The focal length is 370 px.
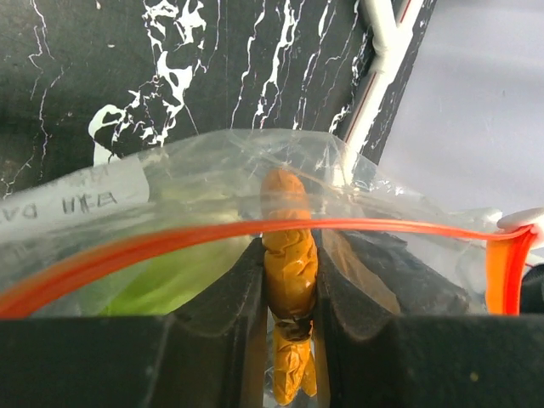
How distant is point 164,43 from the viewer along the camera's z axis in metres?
0.21

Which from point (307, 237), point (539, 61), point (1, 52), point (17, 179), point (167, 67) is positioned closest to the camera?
point (307, 237)

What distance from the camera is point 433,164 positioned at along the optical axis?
0.66 meters

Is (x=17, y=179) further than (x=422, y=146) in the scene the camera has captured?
No

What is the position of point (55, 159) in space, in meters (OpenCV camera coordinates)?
(-0.103, -0.021, 0.182)

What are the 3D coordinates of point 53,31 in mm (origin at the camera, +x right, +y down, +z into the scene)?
(-93, -74, 162)

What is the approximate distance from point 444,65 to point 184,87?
58.5 centimetres

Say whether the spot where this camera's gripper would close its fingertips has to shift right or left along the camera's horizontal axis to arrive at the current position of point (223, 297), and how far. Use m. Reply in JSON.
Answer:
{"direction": "left", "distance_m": 0.019}

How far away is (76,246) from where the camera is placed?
6.38 inches

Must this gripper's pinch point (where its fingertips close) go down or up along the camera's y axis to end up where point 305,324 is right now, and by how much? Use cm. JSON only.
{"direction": "down", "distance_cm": 1.9}

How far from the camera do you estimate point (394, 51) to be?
1.421ft

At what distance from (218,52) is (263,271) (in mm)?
180

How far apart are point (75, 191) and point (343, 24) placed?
1.004ft

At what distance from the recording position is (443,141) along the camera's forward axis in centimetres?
65.1

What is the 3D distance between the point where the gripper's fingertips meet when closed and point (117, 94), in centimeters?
12.5

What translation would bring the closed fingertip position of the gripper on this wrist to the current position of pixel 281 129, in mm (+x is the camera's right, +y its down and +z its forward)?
(2, -88, 190)

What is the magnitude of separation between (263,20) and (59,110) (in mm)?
158

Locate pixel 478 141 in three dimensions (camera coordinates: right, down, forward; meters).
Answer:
(0.362, -0.110, 0.621)

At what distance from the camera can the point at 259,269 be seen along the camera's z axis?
0.11 m

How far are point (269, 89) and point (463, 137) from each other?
0.48 metres

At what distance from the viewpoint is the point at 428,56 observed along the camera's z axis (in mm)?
661

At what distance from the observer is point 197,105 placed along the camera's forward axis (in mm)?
244

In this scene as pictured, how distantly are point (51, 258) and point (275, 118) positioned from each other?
0.710 ft

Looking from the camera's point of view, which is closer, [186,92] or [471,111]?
[186,92]

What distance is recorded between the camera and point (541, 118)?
1.876 feet

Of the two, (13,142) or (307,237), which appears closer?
(307,237)

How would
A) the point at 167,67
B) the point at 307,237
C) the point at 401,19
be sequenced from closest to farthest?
the point at 307,237 < the point at 167,67 < the point at 401,19
